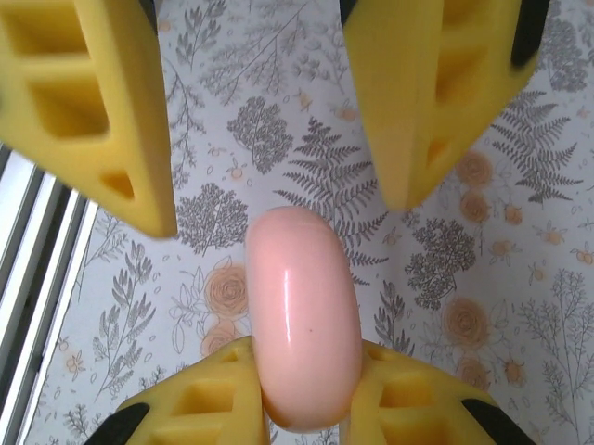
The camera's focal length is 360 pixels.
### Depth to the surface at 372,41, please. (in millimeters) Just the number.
85

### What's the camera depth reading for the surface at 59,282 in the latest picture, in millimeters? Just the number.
267

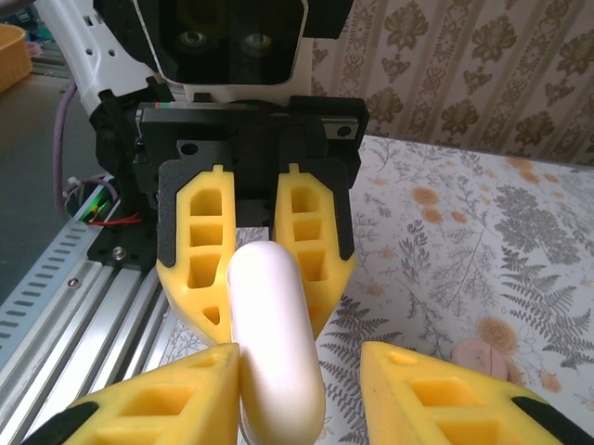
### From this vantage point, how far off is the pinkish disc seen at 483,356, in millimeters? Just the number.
327

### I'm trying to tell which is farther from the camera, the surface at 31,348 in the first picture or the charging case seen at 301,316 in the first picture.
surface at 31,348 in the first picture

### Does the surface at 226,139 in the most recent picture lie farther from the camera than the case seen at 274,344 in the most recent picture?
Yes.

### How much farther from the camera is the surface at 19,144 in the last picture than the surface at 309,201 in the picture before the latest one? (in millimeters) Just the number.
204

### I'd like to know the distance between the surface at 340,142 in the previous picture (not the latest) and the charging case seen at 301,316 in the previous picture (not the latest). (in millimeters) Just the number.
286

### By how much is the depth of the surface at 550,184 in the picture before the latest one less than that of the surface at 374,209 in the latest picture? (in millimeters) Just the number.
133

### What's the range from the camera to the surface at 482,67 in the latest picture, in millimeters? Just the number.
606

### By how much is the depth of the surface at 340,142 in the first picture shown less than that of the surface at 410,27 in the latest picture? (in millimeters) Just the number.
242

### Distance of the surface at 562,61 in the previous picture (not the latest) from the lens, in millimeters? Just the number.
409

